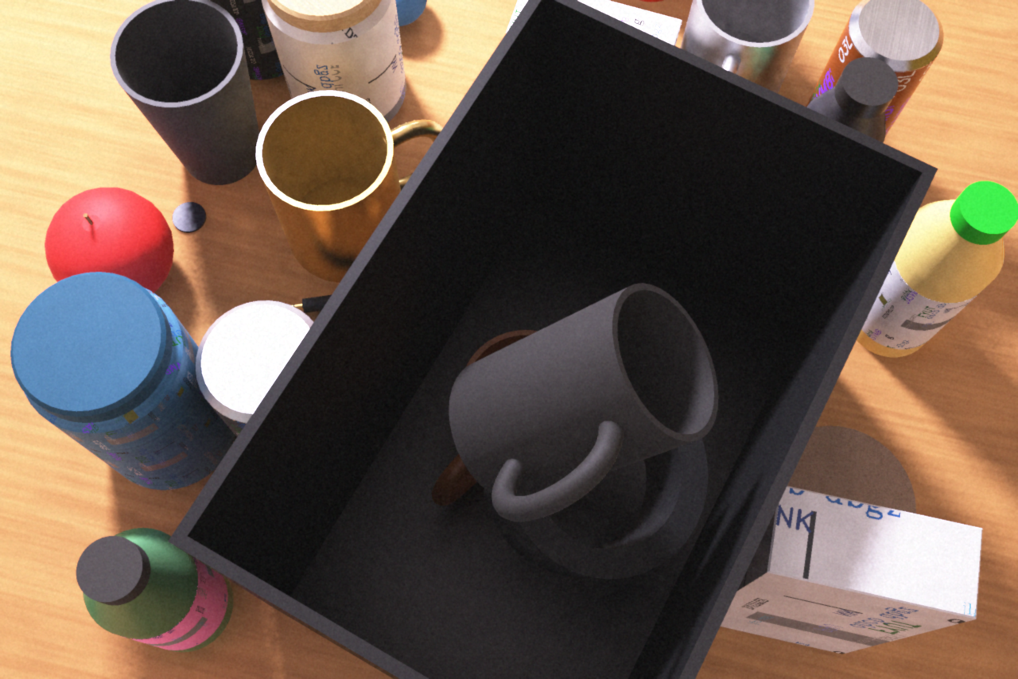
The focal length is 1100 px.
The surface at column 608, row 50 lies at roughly 52.6 cm from the camera.
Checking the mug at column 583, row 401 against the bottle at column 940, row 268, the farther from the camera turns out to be the bottle.
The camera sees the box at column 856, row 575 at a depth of 45.8 cm.
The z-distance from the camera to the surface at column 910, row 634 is 51.9 cm.
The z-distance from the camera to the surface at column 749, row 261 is 63.1 cm.
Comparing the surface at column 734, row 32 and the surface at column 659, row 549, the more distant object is the surface at column 734, row 32.
